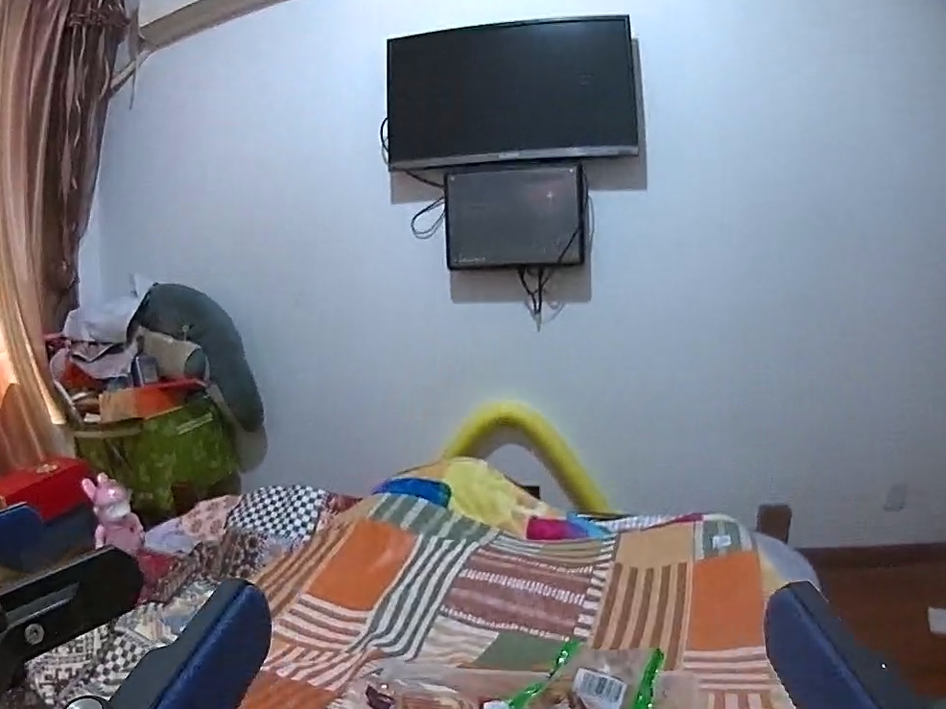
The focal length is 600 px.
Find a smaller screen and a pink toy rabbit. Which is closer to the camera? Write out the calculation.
Smaller screen: pixel (516, 217), depth ≈ 155.1 cm
Pink toy rabbit: pixel (111, 514), depth ≈ 103.6 cm
Comparison: 103.6 < 155.1
Answer: pink toy rabbit
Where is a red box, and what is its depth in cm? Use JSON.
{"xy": [32, 485], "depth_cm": 92.8}
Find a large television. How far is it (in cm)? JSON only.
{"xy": [512, 90], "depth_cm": 145.9}
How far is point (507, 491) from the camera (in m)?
1.08
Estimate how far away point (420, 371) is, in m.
1.79
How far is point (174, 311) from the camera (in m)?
1.72
